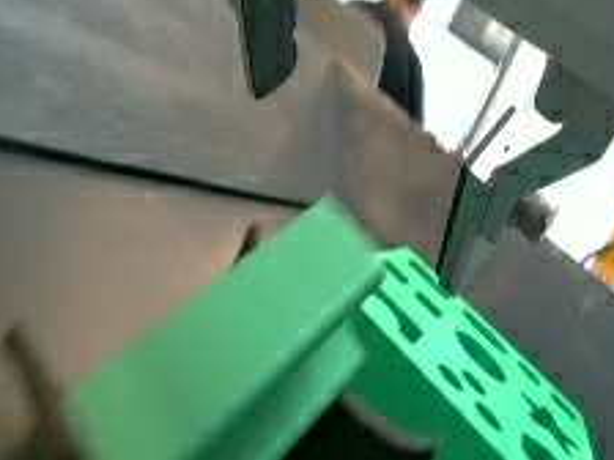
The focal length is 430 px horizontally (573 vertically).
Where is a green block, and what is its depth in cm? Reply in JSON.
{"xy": [179, 428], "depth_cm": 11.5}
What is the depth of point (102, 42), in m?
0.345
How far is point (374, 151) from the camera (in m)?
0.658
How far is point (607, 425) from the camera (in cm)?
49.7
